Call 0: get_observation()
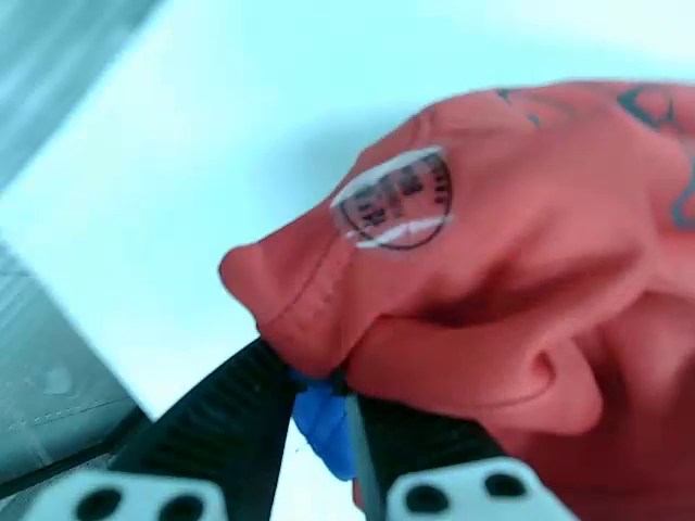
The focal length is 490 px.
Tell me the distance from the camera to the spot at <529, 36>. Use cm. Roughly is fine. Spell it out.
twenty-nine centimetres
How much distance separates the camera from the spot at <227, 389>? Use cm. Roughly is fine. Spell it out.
ten centimetres
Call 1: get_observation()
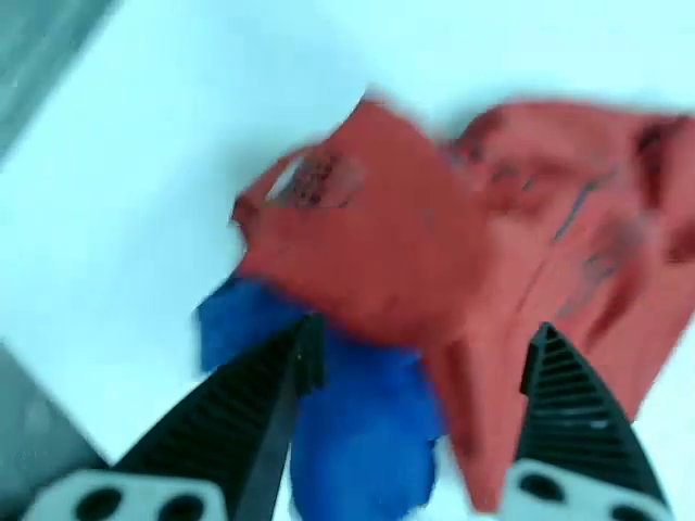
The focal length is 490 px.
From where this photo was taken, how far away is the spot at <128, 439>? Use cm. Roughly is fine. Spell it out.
thirty-one centimetres
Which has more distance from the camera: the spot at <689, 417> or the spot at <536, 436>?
the spot at <689, 417>
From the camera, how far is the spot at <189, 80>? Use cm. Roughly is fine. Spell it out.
thirty-two centimetres
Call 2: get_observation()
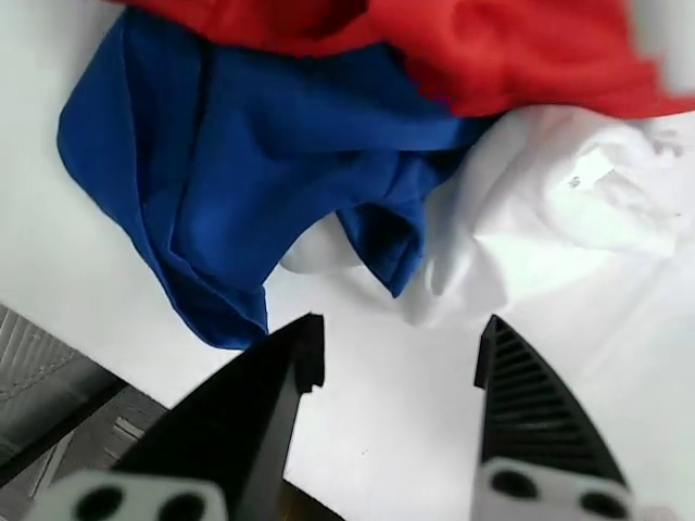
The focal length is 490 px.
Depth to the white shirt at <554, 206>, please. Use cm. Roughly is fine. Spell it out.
thirteen centimetres
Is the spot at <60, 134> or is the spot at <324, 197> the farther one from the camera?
the spot at <60, 134>
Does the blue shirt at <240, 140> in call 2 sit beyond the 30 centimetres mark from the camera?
no
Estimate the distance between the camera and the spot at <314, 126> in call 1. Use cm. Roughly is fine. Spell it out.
thirty centimetres
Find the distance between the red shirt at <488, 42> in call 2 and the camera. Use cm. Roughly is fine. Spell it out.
ten centimetres
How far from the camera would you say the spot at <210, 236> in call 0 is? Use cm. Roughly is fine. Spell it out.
thirty-two centimetres
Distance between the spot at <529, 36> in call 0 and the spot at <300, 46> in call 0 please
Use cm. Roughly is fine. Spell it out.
fourteen centimetres
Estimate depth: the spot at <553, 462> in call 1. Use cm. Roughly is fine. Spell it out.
eight centimetres
